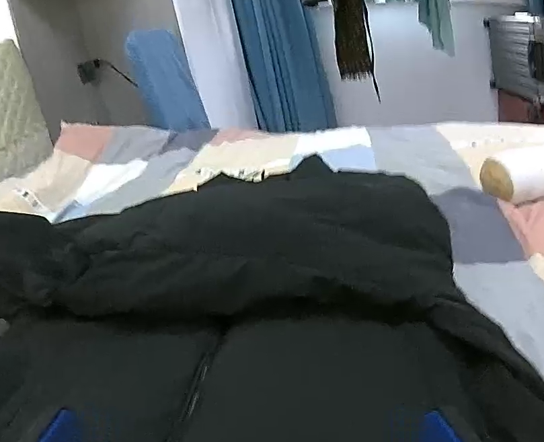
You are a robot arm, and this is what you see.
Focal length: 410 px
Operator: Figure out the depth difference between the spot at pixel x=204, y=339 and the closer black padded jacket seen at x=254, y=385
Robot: Approximately 7.2 cm.
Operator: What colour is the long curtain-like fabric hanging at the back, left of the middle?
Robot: The long hanging fabric is blue.
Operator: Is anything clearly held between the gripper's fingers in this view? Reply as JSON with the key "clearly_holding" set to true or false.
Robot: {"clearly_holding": false}
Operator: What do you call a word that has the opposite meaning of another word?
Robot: An antonym
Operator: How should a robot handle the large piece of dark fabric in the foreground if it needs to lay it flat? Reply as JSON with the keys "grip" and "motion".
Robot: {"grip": "pinch a loose edge gently", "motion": "lift slowly, then pull outward to smooth the folds"}
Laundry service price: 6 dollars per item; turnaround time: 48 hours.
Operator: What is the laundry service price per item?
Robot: The laundry service price is 6 dollars per item.
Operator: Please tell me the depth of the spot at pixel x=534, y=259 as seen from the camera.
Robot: Approximately 41.6 cm.
